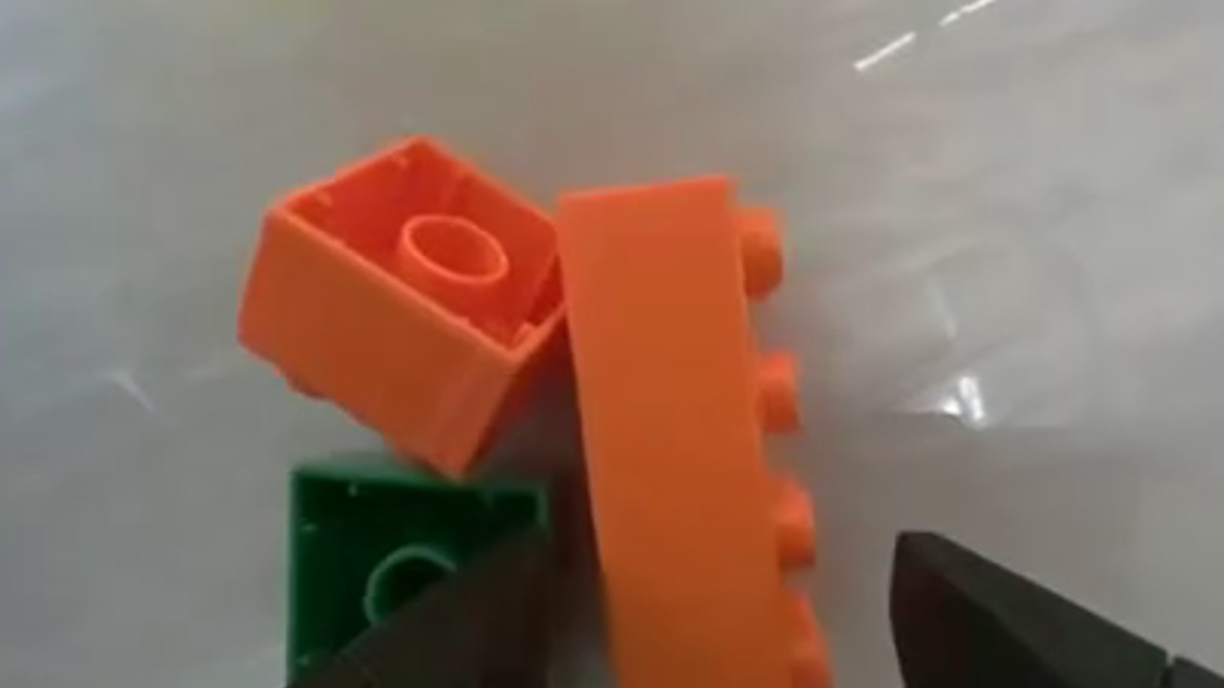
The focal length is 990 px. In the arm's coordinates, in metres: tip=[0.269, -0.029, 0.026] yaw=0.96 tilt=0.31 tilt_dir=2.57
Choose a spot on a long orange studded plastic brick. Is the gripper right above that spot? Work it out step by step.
Long orange studded plastic brick: at (689, 476)
Going straight down, the gripper lands at: (727, 570)
Offset right in the image ≈ -0.004 m
Offset up in the image ≈ 0.011 m
Image right, in the arm's axes = (cos(yaw), sin(yaw)) = (cos(0.96), sin(0.96)) = (0.574, 0.819)
Image up, in the arm's axes = (-sin(yaw), cos(yaw)) = (-0.819, 0.574)
Move = offset right × image right + offset up × image up = -0.004 × (0.574, 0.819) + 0.011 × (-0.819, 0.574) = (-0.011, 0.003) m
Goal = tip + move = (0.269, -0.029) + (-0.011, 0.003) = (0.258, -0.026) m
Length of the move = √((-0.011)² + 0.003²) = 0.011 m
Lined up (within 0.02 m)? 0.011 < 0.02, so yes
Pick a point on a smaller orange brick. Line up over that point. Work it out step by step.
Smaller orange brick: at (403, 299)
Going straight down, the gripper lands at: (727, 570)
Offset right in the image ≈ -0.034 m
Offset up in the image ≈ 0.030 m
Image right, in the arm's axes = (cos(yaw), sin(yaw)) = (cos(0.96), sin(0.96)) = (0.574, 0.819)
Image up, in the arm's axes = (-sin(yaw), cos(yaw)) = (-0.819, 0.574)
Move = offset right × image right + offset up × image up = -0.034 × (0.574, 0.819) + 0.030 × (-0.819, 0.574) = (-0.044, -0.011) m
Goal = tip + move = (0.269, -0.029) + (-0.044, -0.011) = (0.225, -0.040) m
Length of the move = √((-0.044)² + (-0.011)²) = 0.045 m
Lined up before moving (within 0.02 m)? 0.045 ≥ 0.02, so no
